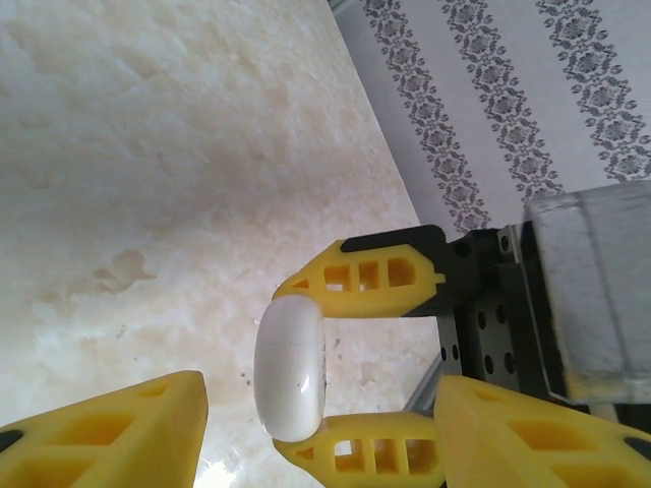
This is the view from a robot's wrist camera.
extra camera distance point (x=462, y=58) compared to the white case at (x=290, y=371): 615 millimetres
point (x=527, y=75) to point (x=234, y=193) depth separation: 285 millimetres
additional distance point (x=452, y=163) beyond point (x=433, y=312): 625 millimetres
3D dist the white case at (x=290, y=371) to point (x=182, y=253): 239 millimetres
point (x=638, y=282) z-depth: 73 millimetres
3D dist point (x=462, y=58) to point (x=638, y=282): 783 millimetres
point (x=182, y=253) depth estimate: 335 millimetres
